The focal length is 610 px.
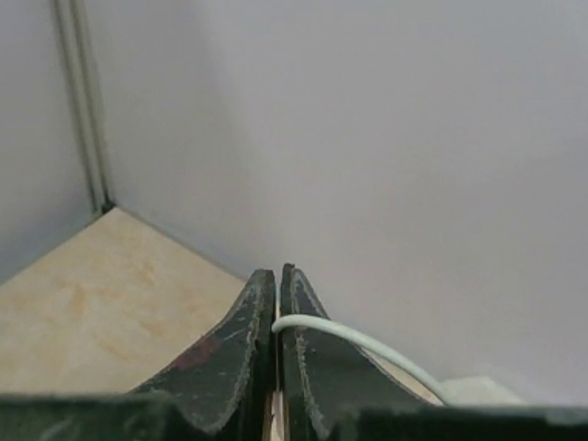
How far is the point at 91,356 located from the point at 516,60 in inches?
22.48

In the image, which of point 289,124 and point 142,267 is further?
point 142,267

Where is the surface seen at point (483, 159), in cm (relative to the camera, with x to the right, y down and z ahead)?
(17.0, -5.5, 54.0)

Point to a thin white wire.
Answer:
(337,329)

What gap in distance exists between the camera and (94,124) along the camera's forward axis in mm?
859

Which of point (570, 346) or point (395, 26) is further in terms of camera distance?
point (570, 346)

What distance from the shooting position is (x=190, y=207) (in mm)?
845

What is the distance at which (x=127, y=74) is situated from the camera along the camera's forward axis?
774mm

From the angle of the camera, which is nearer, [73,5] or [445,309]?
[445,309]

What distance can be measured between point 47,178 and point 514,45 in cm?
65.8

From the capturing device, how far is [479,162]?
54.5cm

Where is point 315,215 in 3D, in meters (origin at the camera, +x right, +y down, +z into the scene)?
(0.025, -0.007, 0.705)

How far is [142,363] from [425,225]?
37.2 centimetres

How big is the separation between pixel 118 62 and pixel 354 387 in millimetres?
766

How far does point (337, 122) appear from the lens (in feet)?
2.02

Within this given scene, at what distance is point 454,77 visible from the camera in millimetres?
516

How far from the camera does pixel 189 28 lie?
0.67 m

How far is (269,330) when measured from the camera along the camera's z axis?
0.351 ft
